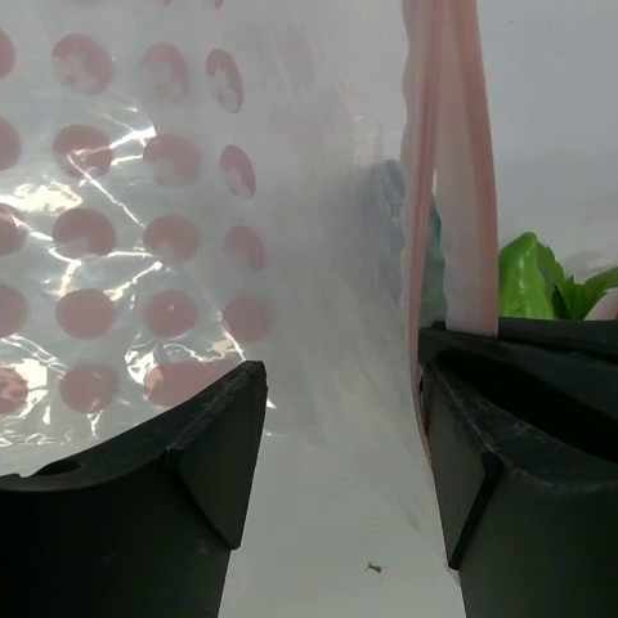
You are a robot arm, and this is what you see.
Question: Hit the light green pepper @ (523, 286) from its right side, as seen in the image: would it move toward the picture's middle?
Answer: yes

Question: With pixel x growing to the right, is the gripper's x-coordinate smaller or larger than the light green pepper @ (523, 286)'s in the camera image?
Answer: smaller

